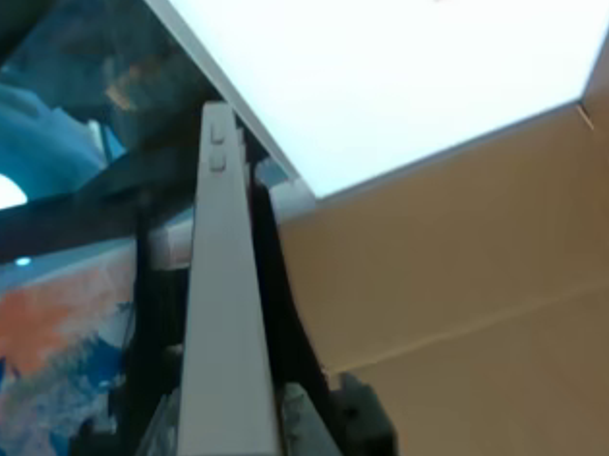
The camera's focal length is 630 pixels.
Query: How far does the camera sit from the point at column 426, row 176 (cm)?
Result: 83.3 cm
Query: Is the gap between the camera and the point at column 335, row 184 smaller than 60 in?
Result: Yes
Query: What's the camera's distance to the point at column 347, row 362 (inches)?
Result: 31.1 in
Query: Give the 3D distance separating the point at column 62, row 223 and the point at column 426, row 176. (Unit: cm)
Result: 47.5 cm
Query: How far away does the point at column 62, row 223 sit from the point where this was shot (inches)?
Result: 31.0 in
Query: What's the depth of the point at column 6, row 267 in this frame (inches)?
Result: 35.1 in
